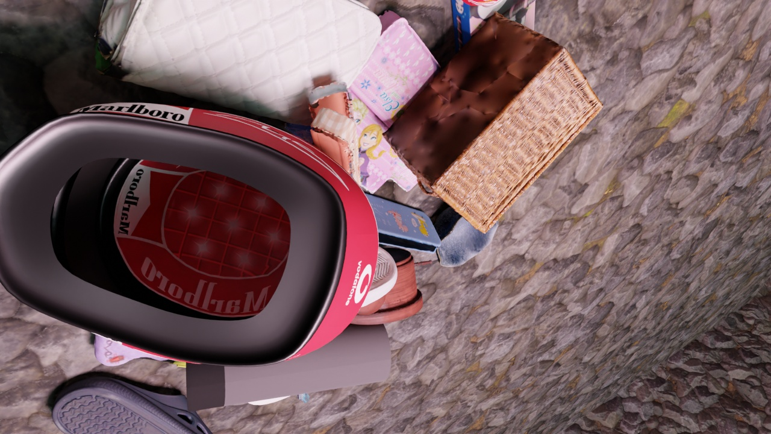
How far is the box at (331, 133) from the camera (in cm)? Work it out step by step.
Edges: (343, 82), (350, 176)
Physical size parallel to the image plane ≈ 9.1 cm
Size in pixels = √((350 − 343)² + (176 − 82)²) = 94 px
Focal length ≈ 550 px
Distance from the camera = focal length × physical size ÷ size in pixels = 550 × 9.1 ÷ 94 = 53.2 cm
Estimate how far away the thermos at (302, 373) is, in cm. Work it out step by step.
Edges: (186, 383), (390, 349)
Physical size parallel to the image plane ≈ 25.4 cm
Size in pixels = √((390 − 186)² + (383 − 349)²) = 207 px
Distance from the camera = focal length × physical size ÷ size in pixels = 550 × 25.4 ÷ 207 = 67.5 cm
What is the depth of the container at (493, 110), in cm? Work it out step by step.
Edges: (561, 46), (426, 193)
Physical size parallel to the image plane ≈ 21.0 cm
Size in pixels = √((561 − 426)² + (193 − 46)²) = 200 px
Distance from the camera = focal length × physical size ÷ size in pixels = 550 × 21.0 ÷ 200 = 57.8 cm
